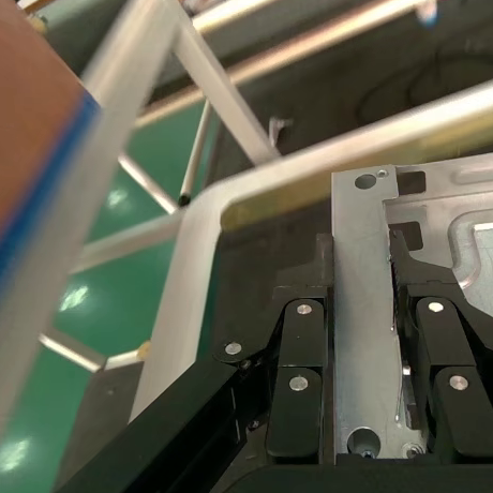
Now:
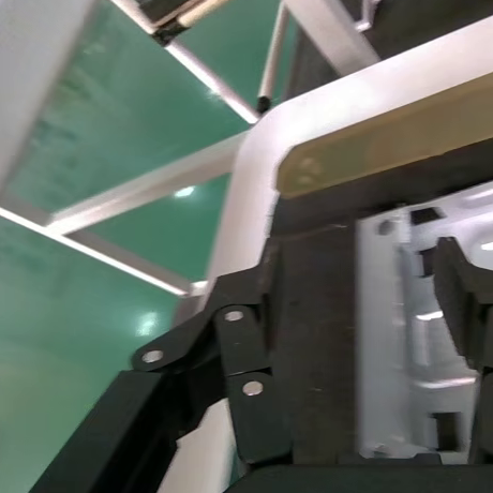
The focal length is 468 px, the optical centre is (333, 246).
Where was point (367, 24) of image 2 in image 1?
[273, 140]
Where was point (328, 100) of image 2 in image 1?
[250, 180]
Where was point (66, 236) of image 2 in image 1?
out of view
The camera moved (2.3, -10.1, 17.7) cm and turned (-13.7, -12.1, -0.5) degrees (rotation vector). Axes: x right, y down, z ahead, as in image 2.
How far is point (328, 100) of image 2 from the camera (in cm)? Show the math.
In image 1: (250, 180)
Lens distortion: small
Without the rotation = (250, 180) rotated by (13.7, 12.1, 0.5) degrees = (349, 61)
Disparity in y = 61 - 100 = -39 px
Pixels from centre = 61 - 246 = -185 px
Depth = (focal length * move down - pixels from centre * move ahead) / disparity = (468 * (-10.1) - (-185) * 17.7) / (-39) = (-4726.8 - (-3274.5)) / (-39) = -1452.3 / (-39) = 37.2 cm
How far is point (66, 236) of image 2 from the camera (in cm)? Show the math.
In image 1: out of view, so can't triangulate
Estimated depth: about 79.7 cm
